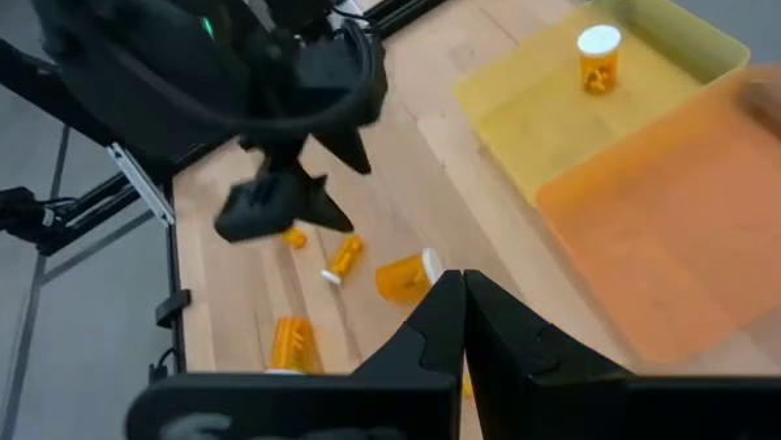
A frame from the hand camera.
| finger-to-orange bin seen at column 691, row 216 gap | 394 mm. |
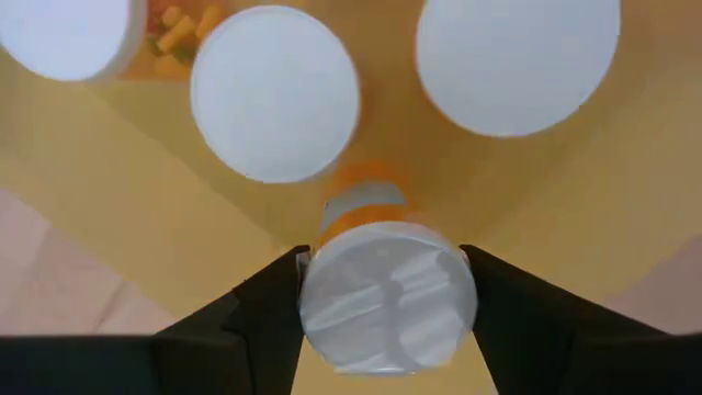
| finger-to-white cap seen at column 276, row 97 gap | 58 mm. |
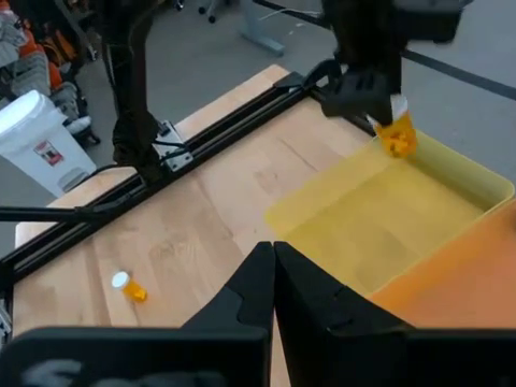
| finger-to-orange bin seen at column 497, row 281 gap | 411 mm. |
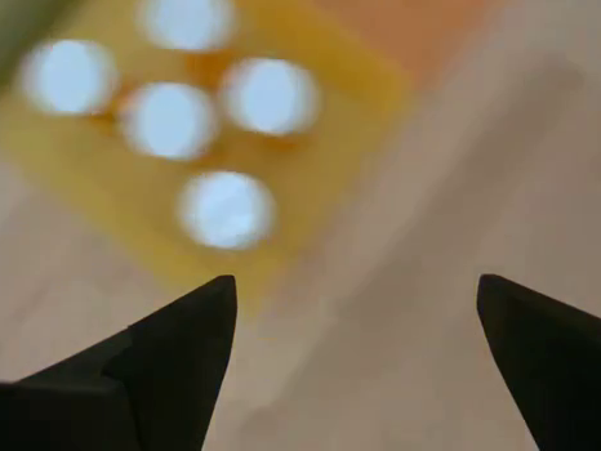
| finger-to-white cap seen at column 225, row 205 gap | 148 mm. |
